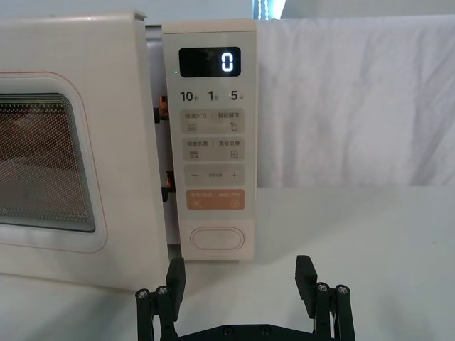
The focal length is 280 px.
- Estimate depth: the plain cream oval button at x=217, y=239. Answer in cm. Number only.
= 29.7
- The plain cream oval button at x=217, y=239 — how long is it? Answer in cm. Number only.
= 5.7
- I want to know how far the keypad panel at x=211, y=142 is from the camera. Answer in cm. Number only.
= 26.0
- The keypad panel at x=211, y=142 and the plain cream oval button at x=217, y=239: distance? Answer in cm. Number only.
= 10.6
